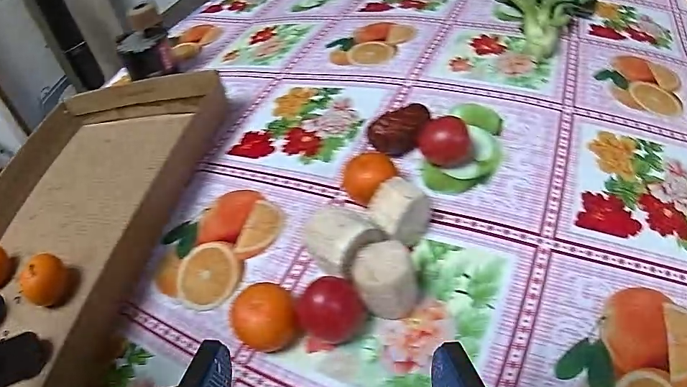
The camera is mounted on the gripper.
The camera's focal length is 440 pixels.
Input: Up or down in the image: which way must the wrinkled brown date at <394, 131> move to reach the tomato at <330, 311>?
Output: down
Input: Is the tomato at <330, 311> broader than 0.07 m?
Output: no
